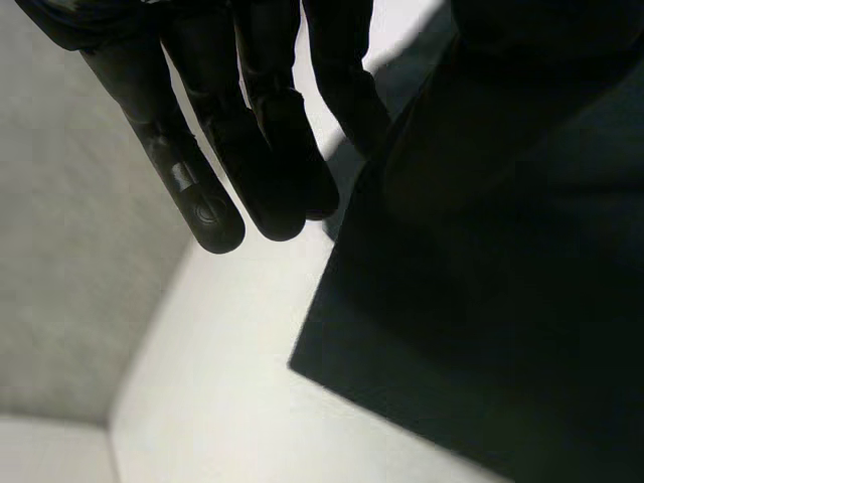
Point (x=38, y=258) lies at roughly 57.0 cm from the camera.
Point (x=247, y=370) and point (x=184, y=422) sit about 11.6 cm from each other.
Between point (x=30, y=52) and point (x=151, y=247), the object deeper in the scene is point (x=151, y=247).
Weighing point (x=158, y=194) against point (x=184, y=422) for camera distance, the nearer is point (x=184, y=422).
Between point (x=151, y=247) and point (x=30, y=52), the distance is 31.2 cm.
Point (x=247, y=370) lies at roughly 48.6 cm from the camera.
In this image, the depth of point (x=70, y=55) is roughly 55.7 cm.
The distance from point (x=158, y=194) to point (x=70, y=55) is 22.6 cm.
